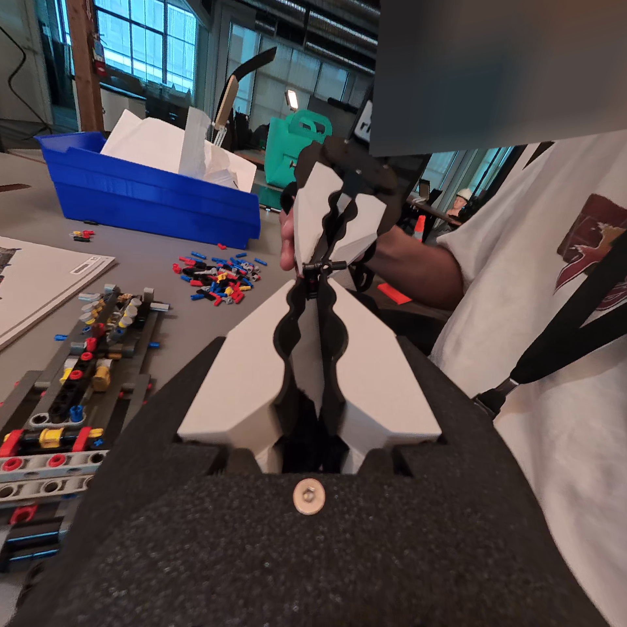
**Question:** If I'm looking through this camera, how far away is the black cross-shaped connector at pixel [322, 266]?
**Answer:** about 14.7 cm

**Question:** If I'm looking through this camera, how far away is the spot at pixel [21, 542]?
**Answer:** about 10.6 cm

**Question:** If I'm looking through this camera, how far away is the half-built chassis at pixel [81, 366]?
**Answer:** about 16.8 cm

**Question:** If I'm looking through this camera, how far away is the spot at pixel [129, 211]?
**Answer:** about 40.4 cm

